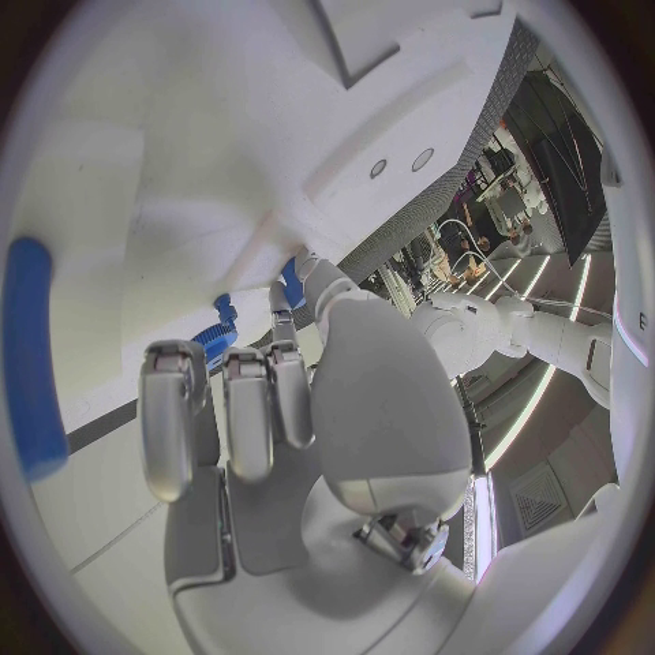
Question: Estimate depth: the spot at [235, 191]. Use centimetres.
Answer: The spot at [235, 191] sits about 6.4 cm away.

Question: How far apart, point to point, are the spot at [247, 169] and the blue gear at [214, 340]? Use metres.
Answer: Roughly 0.135 m in a straight line.

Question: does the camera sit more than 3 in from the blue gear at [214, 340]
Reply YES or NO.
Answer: YES.

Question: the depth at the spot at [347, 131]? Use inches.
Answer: Its depth is about 2.7 in.

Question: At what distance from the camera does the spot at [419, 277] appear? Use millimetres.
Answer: Its depth is about 683 mm.

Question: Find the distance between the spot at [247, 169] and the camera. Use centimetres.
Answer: 5.9 cm from the camera.

